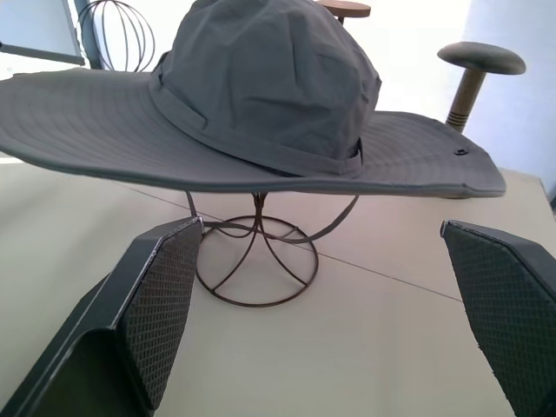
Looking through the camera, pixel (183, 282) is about 0.085 m away.
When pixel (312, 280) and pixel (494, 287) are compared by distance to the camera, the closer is pixel (494, 287).
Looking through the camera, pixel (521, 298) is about 0.068 m away.
